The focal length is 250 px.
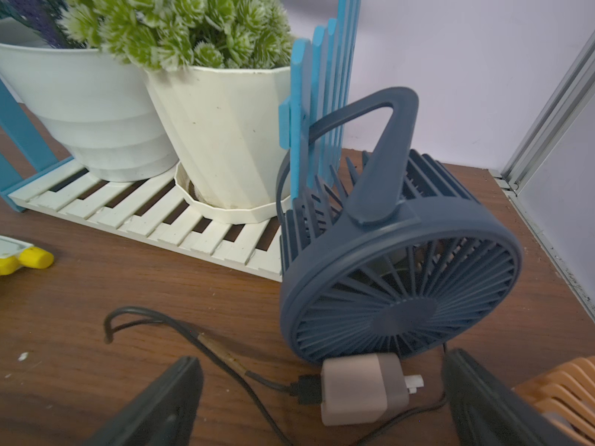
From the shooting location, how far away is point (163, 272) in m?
0.24

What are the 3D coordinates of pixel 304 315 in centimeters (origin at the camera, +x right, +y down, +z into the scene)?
(0.3, 3.8, 10.9)

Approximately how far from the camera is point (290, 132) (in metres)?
0.14

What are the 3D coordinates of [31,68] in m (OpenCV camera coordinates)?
(-0.201, -0.110, 0.206)

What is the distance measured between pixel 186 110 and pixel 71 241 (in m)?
0.19

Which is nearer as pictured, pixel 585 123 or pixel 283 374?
pixel 283 374

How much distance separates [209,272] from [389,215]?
0.19m

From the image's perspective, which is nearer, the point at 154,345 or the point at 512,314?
the point at 154,345

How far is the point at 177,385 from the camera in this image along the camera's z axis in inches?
3.39

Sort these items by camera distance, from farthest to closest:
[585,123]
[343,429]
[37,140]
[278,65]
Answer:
[585,123] → [37,140] → [278,65] → [343,429]

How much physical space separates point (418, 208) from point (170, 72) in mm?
166

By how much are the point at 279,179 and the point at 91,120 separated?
18.2 cm

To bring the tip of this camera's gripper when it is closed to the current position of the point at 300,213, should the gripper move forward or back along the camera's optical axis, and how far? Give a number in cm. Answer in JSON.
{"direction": "forward", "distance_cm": 4.9}

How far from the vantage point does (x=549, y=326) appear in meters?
0.20

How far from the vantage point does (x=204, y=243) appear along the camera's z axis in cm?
23.7

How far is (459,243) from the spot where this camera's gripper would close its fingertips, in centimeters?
7.5

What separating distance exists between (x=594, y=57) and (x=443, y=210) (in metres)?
0.41

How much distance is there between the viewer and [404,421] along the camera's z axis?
156 mm

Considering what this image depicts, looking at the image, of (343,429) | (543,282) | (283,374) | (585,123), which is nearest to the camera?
(343,429)

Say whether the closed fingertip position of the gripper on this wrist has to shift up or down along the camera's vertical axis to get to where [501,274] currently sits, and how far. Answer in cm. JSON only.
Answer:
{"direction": "up", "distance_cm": 2.8}

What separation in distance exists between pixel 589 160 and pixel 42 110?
0.59m

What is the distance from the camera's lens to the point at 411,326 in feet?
0.43

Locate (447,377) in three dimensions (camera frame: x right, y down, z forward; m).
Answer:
(0.052, 0.050, 0.083)

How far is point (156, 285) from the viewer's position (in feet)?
0.75

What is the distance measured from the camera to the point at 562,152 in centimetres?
33.8

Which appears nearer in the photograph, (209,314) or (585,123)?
(209,314)

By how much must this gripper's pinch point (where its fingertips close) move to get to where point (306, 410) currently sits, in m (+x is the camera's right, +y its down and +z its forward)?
(-0.001, 0.061, 0.064)
